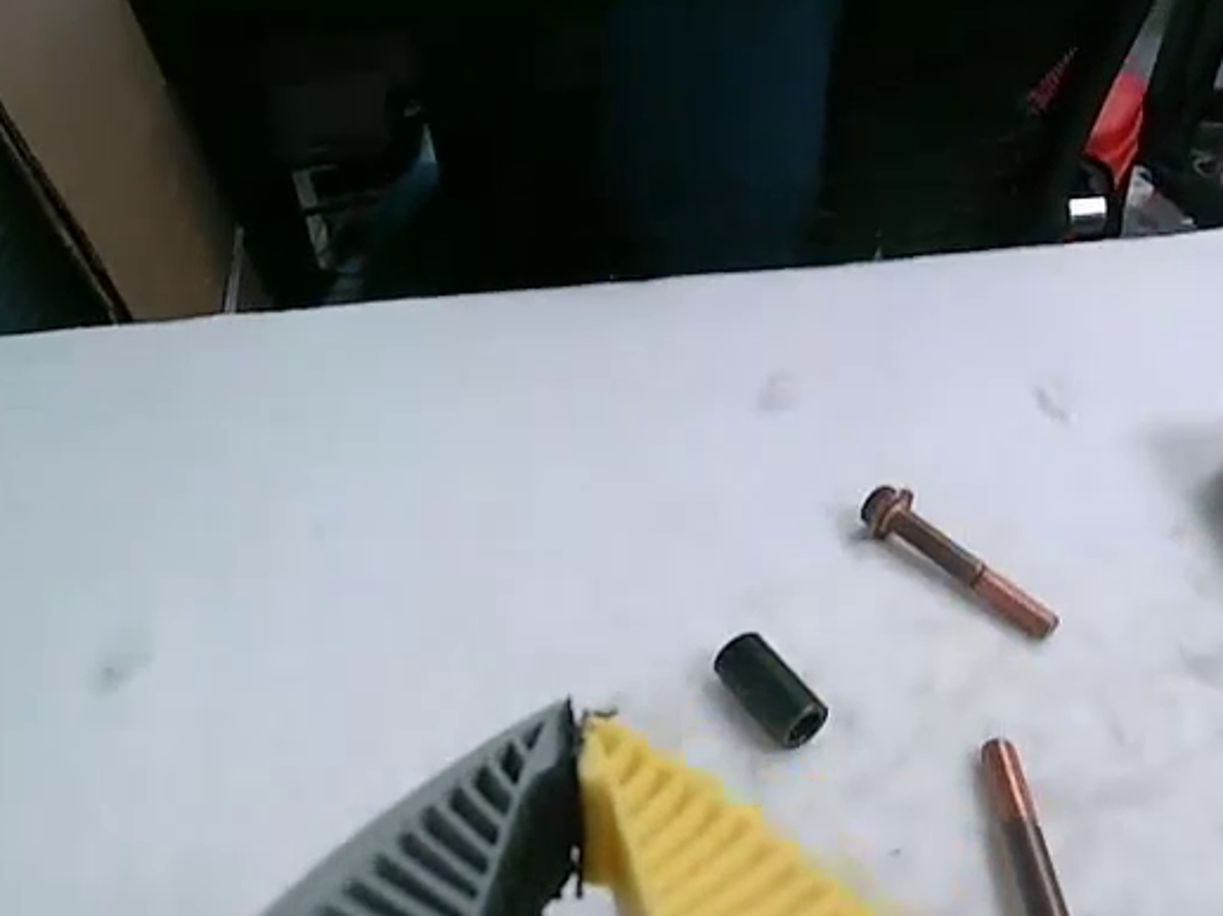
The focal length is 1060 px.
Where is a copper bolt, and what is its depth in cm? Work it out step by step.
Location: (888, 514)
Edge pixels: (867, 497), (1058, 620)
Size in the image = sqrt((1058 - 867)**2 + (620 - 497)**2) = 227 px
True size ~ 7.2 cm
Distance = focal length * true size / size in the image = 1060 * 7.2 / 227 = 33.6 cm
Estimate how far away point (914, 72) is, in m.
0.647
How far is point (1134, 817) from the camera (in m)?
0.288
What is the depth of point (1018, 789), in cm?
28.5
